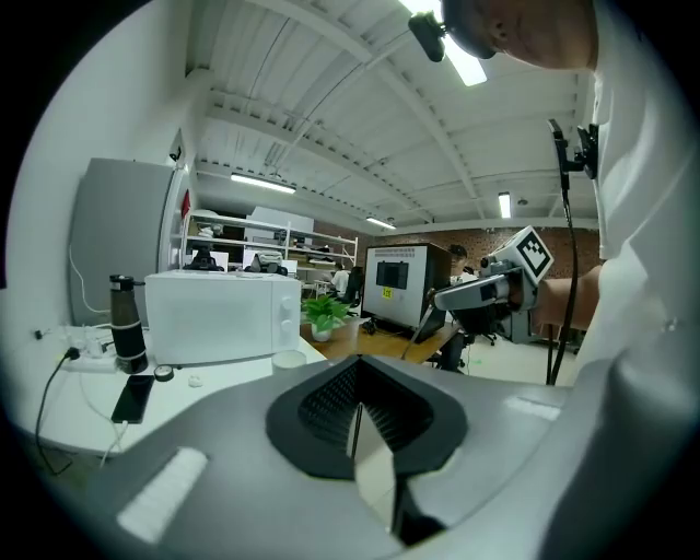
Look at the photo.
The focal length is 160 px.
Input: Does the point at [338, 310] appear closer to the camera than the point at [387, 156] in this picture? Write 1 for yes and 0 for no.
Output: 1
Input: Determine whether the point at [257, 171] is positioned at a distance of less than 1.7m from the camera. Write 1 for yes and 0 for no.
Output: 0
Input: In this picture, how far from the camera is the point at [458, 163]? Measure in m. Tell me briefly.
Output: It's roughly 1.91m from the lens.
